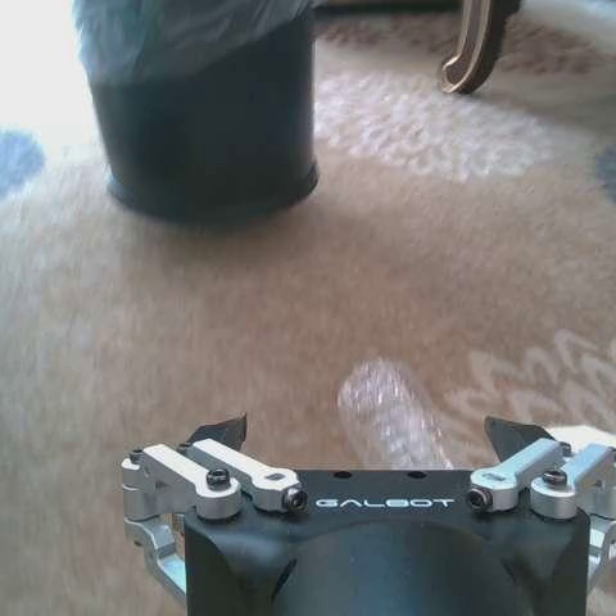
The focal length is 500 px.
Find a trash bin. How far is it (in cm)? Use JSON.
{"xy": [202, 82], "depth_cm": 40.2}
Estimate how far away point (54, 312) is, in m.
0.425
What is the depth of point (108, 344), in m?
0.406
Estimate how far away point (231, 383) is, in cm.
39.2
